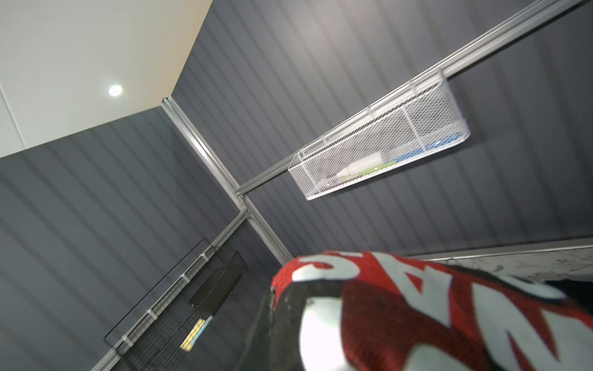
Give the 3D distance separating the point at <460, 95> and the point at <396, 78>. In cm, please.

Just about 13.1 centimeters.

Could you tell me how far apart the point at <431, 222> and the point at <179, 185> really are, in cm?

It comes to 87.7 centimeters.

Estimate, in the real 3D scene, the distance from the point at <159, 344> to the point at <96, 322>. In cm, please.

About 17.9 centimeters, straight-line.

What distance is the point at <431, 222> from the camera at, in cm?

Maybe 60.3 centimeters.

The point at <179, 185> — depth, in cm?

The depth is 81.9 centimeters.

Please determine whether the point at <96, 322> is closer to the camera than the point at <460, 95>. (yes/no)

No.

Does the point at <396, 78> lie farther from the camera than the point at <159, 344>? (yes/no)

No.

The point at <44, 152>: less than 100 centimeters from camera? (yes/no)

Yes.

